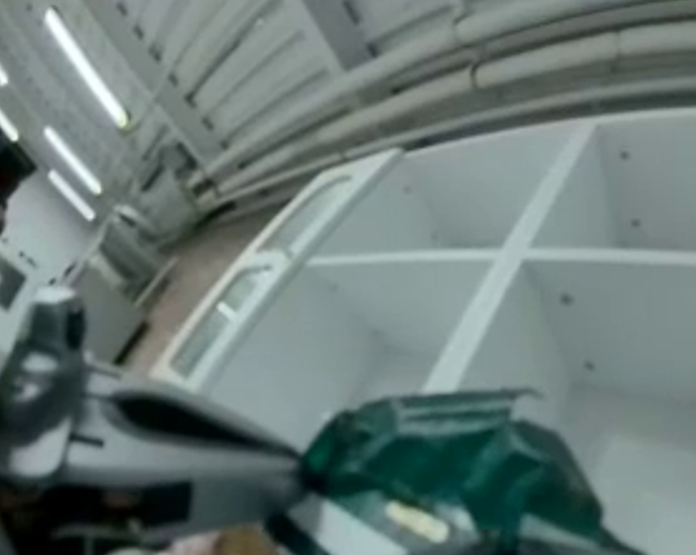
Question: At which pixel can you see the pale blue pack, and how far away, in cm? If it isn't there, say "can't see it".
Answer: can't see it

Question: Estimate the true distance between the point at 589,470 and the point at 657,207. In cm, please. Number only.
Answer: 42.7

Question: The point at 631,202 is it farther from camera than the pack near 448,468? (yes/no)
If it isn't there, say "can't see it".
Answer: yes

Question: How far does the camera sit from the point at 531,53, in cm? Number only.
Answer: 102.9

